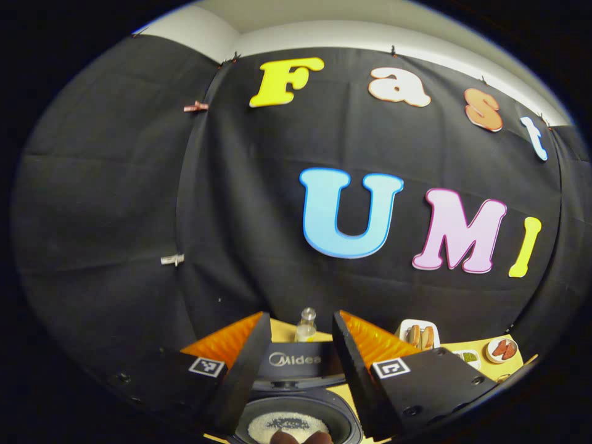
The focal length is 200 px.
### Can you tell me which is farther away, the point at (411, 248) or the point at (242, 136)?
Farther: the point at (242, 136)

### How far does the point at (222, 155) lie from the point of view of this shot? [centimetres]
72.0 centimetres or so.

### Need depth of the point at (180, 118) from the camera. [centimetres]
63.9 centimetres, roughly.

